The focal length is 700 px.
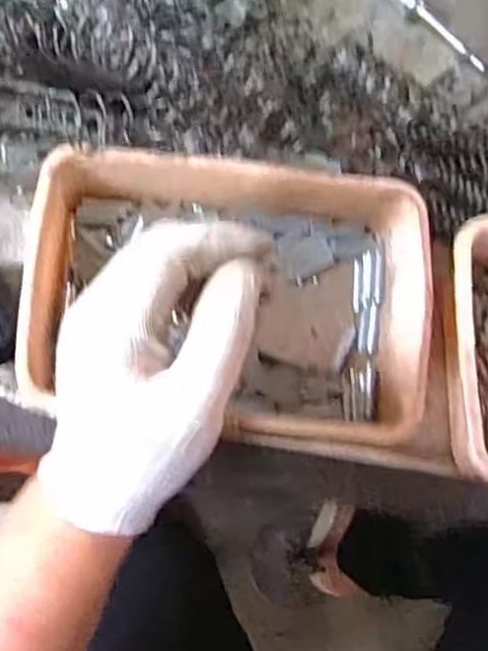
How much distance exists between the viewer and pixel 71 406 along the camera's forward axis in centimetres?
26.7

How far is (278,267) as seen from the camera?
16.01 inches

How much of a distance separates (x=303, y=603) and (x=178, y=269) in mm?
808

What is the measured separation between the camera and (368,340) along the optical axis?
15.78 inches

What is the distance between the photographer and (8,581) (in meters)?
0.271

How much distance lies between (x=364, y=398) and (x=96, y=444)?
173 millimetres

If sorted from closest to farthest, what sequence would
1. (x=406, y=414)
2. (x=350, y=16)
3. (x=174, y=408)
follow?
(x=174, y=408) < (x=406, y=414) < (x=350, y=16)

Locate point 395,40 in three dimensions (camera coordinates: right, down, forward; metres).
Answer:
(0.093, -0.175, 0.473)

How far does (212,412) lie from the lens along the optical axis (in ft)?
0.829

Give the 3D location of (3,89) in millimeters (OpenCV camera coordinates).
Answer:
(-133, -129, 393)

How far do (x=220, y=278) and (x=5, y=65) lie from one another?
0.227 meters

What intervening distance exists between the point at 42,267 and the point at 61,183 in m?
0.050

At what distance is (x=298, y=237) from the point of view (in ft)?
1.346

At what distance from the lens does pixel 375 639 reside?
2.966 feet

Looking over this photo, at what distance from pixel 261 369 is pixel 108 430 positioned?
137 millimetres

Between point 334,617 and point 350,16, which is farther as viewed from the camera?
point 334,617

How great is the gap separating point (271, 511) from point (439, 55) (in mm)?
662

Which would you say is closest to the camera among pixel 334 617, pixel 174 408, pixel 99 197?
pixel 174 408

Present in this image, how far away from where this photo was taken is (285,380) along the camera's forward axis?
1.263 feet

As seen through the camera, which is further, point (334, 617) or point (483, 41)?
point (334, 617)

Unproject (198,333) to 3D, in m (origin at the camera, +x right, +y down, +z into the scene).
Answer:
(-0.017, 0.003, 0.254)

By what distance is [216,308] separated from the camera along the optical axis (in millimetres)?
255
